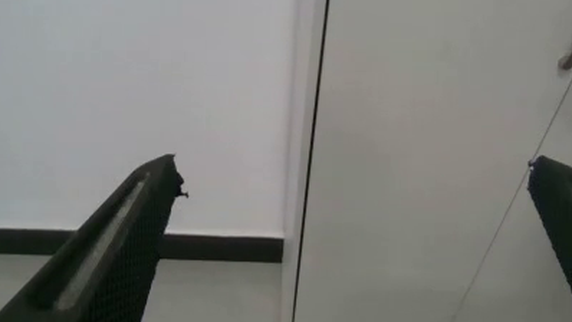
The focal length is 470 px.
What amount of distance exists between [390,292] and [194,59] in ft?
1.50

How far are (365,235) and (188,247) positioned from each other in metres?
0.49

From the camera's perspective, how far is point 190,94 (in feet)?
2.51

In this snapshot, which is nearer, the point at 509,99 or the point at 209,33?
the point at 509,99

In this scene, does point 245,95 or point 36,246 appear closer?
point 245,95

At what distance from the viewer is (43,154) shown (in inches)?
32.74

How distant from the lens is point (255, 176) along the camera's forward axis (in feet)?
2.83

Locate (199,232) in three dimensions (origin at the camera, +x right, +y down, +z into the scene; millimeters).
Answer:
(-176, 144, 942)

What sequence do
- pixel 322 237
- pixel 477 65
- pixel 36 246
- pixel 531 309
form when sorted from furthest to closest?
pixel 36 246
pixel 531 309
pixel 322 237
pixel 477 65

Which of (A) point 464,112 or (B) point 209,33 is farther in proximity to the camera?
(B) point 209,33

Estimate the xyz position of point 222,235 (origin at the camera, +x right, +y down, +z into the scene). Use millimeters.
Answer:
(-130, 150, 946)

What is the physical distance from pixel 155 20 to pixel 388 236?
453mm

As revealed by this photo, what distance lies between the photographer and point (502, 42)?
426 mm

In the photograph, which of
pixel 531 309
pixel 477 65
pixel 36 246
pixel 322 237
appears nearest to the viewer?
pixel 477 65

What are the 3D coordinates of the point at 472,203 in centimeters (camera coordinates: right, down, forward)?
(22.5, 5.1, 54.7)

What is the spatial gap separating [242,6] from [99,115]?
30.2 centimetres

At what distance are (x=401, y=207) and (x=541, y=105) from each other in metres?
0.19

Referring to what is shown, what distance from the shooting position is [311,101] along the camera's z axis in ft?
1.48

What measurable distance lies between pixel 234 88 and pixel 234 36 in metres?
0.09

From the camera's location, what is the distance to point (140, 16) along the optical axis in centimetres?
69.6

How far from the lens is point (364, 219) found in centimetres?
55.5

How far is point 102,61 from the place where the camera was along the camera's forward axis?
735 millimetres

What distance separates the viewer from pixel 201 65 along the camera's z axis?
0.74 metres
